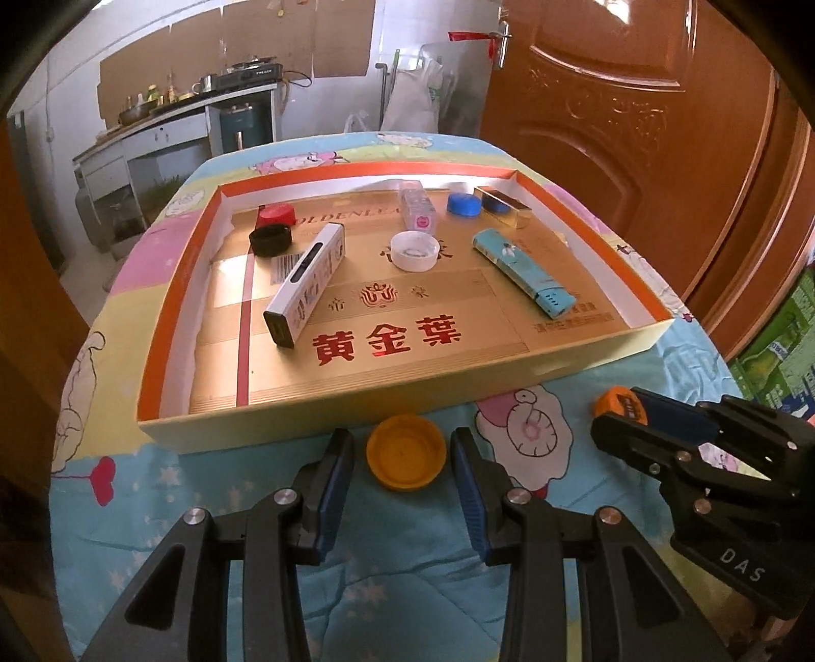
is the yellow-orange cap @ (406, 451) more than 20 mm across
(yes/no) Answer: Yes
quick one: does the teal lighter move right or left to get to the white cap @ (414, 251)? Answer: left
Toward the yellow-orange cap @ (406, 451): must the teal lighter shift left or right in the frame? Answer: left
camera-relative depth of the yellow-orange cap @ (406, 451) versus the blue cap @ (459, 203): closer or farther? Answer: closer
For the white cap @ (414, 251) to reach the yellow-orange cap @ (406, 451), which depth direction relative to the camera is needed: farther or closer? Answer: closer
